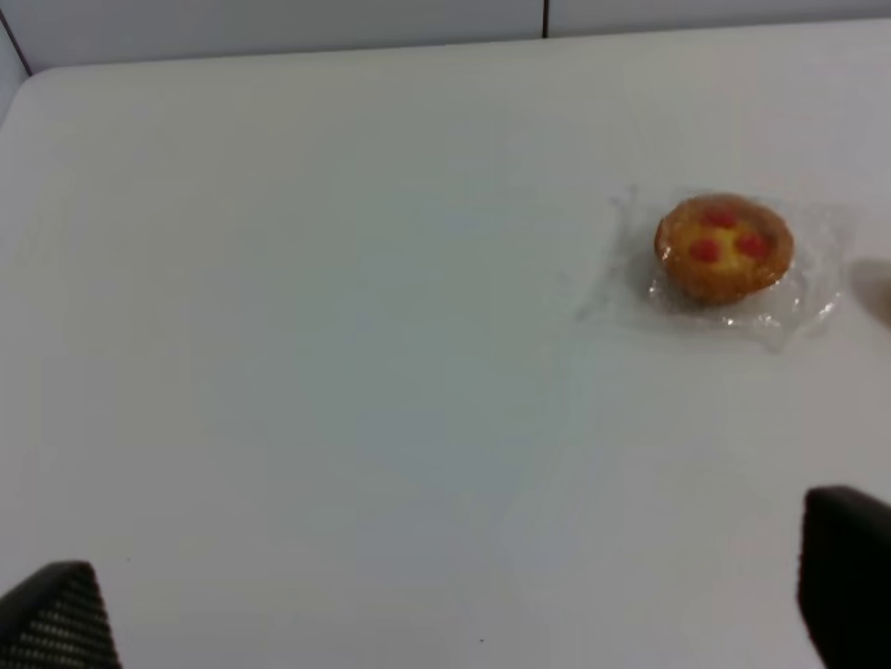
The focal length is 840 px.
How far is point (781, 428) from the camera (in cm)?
43.6
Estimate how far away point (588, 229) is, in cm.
53.7
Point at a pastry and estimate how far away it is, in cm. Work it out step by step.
Location: (724, 248)
Edges: (665, 275), (779, 216)
Apparent span = sqrt((779 - 665)^2 + (275 - 216)^2) = 128 px
Physical span ≈ 7.5 cm
Depth = focal length * physical span / apparent span = 840 * 7.5 / 128 = 49.2 cm
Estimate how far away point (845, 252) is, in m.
0.516
